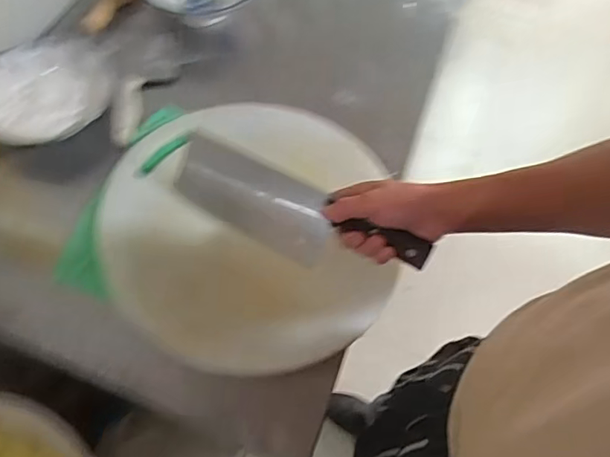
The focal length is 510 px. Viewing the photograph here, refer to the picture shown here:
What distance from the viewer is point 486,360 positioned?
0.398 meters

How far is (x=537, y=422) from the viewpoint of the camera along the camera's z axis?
0.329 m

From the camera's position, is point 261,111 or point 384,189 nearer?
point 384,189

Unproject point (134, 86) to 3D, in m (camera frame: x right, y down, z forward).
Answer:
(-0.254, -0.210, 0.732)

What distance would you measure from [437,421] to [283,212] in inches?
20.26

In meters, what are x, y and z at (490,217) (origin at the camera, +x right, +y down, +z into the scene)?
(0.179, -0.011, 0.524)

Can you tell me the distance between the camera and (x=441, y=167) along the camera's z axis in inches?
90.72

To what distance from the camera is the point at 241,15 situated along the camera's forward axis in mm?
793

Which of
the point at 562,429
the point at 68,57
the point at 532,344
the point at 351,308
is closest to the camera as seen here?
the point at 562,429

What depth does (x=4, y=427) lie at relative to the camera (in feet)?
1.451

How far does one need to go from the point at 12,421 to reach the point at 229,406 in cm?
21.0

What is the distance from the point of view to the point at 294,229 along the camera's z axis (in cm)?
90.2

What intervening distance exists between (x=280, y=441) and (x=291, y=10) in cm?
65.0

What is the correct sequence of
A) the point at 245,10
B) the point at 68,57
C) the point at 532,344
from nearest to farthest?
the point at 532,344, the point at 68,57, the point at 245,10

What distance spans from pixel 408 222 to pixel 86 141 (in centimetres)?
46.0

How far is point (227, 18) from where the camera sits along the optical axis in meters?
0.792

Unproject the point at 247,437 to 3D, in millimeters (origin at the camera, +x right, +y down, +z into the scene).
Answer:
(-62, 218, 533)

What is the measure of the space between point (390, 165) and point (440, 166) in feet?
5.465

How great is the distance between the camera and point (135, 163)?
663mm

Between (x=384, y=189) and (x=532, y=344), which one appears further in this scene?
(x=384, y=189)

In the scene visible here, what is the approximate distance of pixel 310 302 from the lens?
1.951 feet

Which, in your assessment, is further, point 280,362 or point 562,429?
point 280,362

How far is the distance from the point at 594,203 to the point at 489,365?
0.660 feet
